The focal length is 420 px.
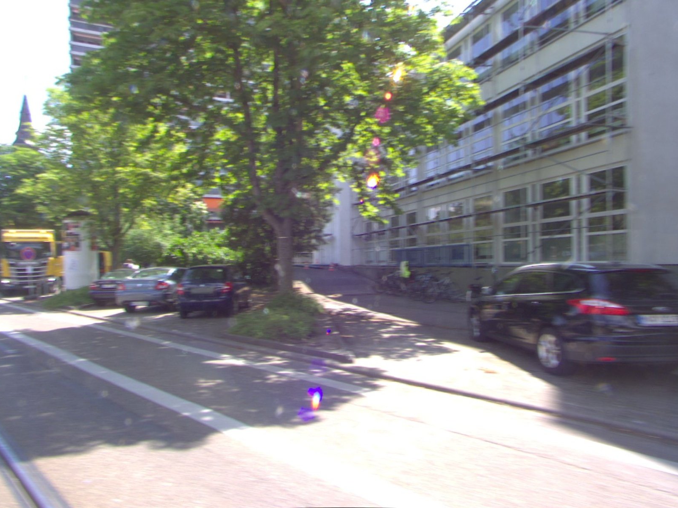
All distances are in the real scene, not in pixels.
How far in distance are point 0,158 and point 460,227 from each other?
34194mm

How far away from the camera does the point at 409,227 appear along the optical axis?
21546mm

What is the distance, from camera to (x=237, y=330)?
8.50 meters

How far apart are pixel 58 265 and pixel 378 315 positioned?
2193 centimetres

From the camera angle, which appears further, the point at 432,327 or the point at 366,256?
the point at 366,256

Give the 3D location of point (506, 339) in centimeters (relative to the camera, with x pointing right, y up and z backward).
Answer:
(283, -138, -699)

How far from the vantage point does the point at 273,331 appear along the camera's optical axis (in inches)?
316

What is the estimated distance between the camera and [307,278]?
23011 mm

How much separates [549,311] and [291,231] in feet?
25.8

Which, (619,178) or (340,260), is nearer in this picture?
(619,178)

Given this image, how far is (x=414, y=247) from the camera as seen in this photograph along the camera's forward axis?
22648mm

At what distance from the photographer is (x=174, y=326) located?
413 inches

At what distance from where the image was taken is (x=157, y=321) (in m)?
11.5

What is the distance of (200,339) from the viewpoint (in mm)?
8821

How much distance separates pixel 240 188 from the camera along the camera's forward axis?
18272 millimetres

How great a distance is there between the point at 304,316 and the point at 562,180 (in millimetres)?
10151

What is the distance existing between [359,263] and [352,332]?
1931cm

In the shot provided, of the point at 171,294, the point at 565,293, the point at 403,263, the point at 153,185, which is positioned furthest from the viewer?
the point at 153,185

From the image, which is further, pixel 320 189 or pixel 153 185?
pixel 153 185

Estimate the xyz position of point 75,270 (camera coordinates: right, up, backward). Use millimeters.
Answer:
(-13791, -857, -21862)

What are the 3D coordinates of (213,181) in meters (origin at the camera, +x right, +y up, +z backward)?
(-4.24, 2.35, -14.16)

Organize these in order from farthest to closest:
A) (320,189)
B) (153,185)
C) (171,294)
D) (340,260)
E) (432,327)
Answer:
(340,260), (153,185), (320,189), (171,294), (432,327)

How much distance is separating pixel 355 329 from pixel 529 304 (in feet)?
14.4
